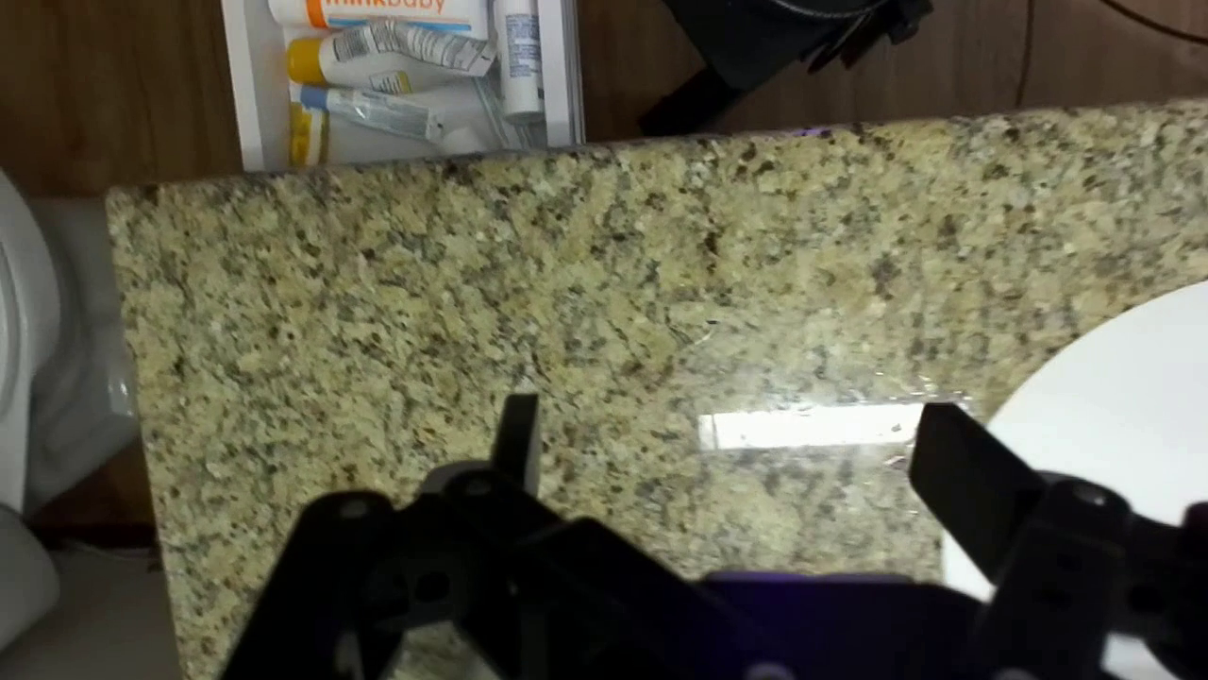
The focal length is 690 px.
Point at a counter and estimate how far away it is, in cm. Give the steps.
Location: (377, 293)
Opposite edges: (142, 436), (1093, 328)
Size in the image = √((1093 − 142)² + (436 − 328)²) = 957 px
True size ≈ 62.2 cm
Depth = focal length × true size ÷ size in the image = 690 × 62.2 ÷ 957 = 44.8 cm
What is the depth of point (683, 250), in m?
0.430
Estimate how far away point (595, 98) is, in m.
1.231
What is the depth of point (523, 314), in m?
0.445
